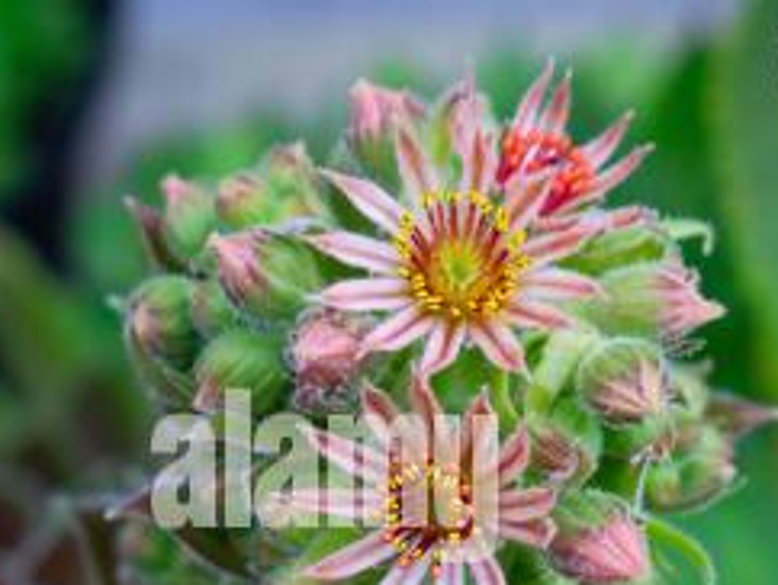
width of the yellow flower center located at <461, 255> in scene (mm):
10
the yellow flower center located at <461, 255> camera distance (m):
0.275
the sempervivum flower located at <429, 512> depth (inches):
10.6
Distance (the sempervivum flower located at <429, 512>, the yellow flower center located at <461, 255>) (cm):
2.3
